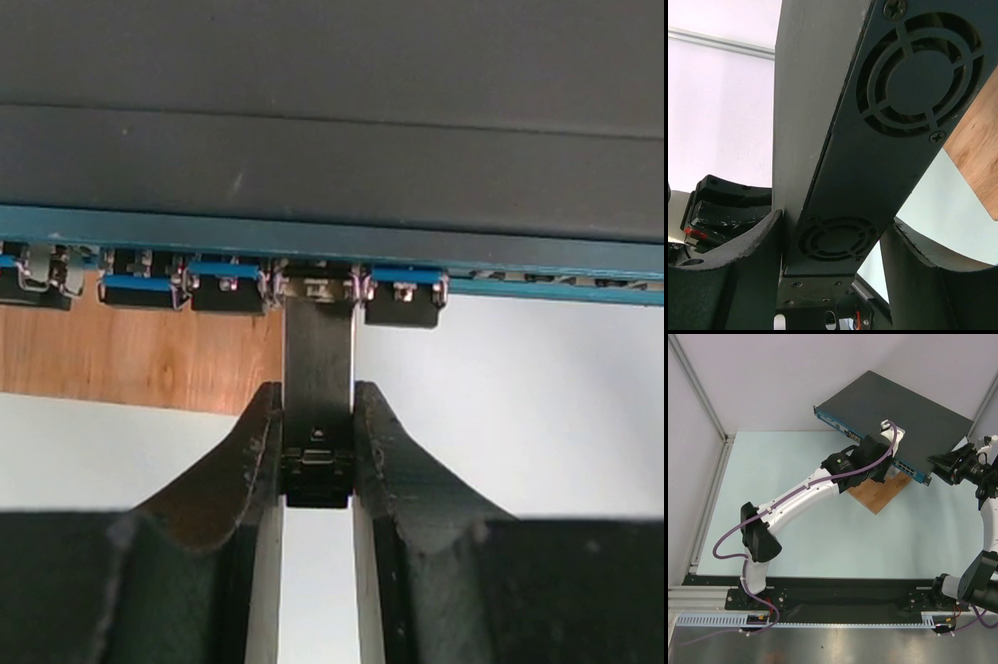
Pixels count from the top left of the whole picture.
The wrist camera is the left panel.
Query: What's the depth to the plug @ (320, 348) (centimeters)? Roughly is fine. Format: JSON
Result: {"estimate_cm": 13}
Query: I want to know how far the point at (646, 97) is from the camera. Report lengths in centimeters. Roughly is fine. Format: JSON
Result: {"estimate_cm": 10}
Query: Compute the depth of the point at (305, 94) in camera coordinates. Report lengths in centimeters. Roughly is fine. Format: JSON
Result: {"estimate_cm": 10}
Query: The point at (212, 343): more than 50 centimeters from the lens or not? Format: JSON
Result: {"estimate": false}
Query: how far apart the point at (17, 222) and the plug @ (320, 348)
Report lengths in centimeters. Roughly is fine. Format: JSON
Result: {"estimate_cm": 6}
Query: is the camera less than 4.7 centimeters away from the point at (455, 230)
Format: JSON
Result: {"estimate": false}
